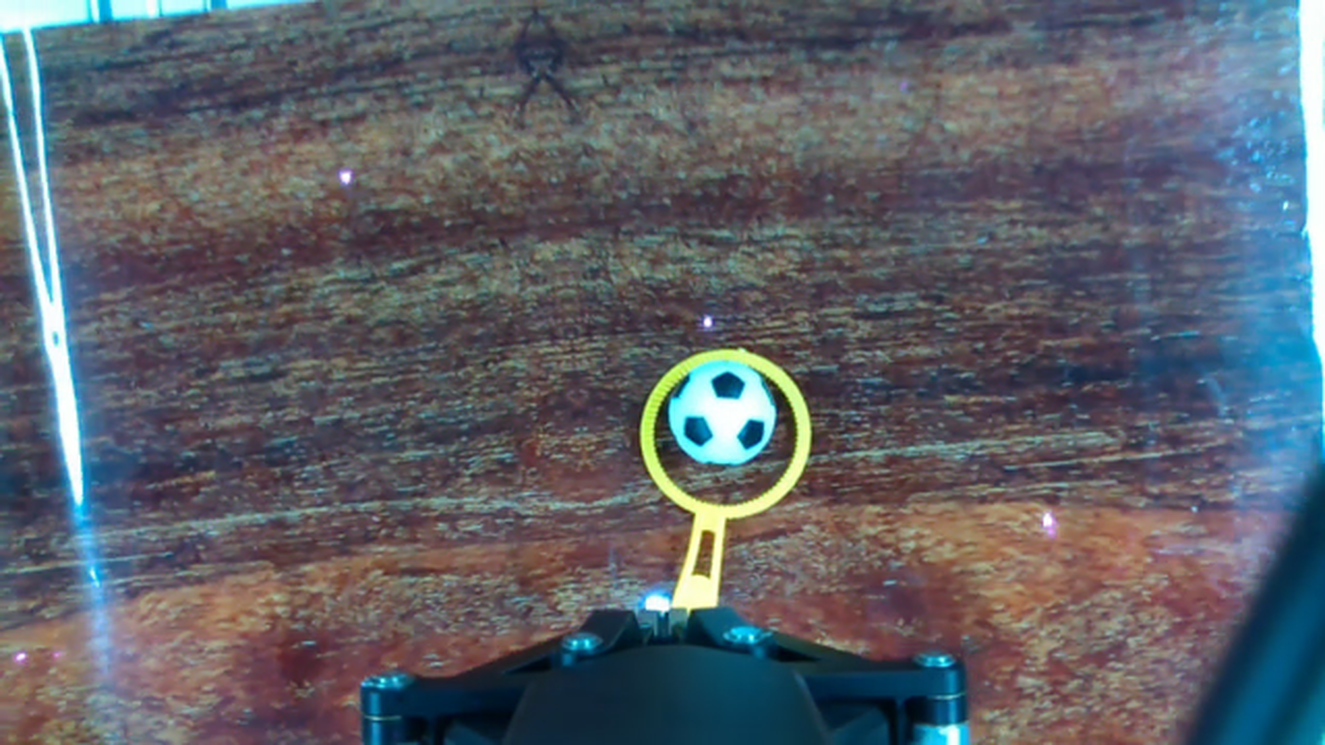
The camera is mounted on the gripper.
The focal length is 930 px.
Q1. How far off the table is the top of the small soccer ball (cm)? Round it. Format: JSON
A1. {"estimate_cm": 3}

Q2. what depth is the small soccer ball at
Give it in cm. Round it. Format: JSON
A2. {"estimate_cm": 29}

